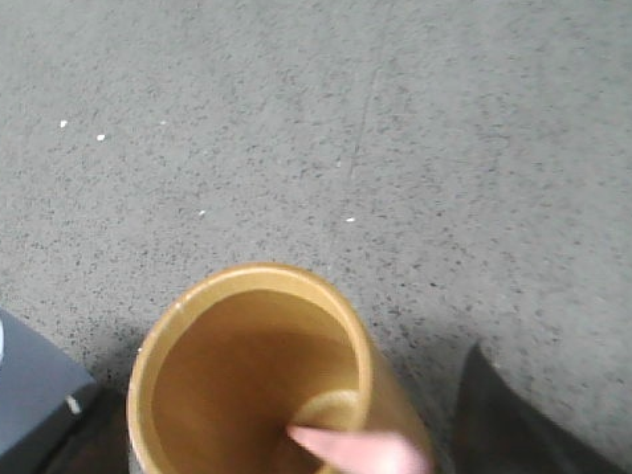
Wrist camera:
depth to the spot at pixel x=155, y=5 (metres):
0.556
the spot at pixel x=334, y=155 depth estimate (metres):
0.412
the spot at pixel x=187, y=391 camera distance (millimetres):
233
